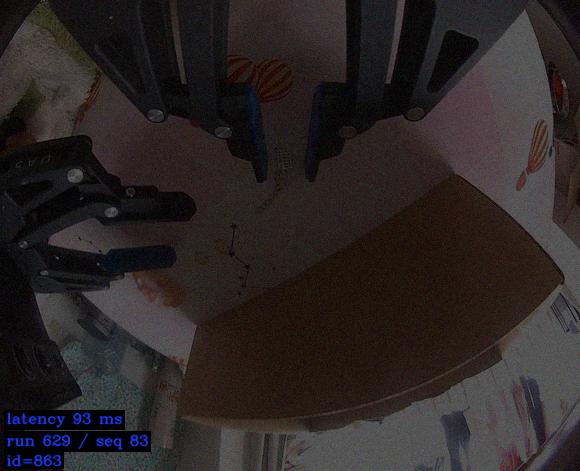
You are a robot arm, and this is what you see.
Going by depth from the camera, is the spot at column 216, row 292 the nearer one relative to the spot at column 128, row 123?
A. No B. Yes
A
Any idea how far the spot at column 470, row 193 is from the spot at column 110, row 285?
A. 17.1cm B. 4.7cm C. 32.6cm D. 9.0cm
C
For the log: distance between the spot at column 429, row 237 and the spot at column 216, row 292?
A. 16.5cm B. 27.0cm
A
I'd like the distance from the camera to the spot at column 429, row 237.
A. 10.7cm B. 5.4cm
A
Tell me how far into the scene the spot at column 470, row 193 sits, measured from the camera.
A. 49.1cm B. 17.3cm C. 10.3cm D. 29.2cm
C
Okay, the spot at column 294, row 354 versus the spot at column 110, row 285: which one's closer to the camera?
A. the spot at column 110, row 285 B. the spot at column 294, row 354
B
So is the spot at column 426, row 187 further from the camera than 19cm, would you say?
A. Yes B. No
B
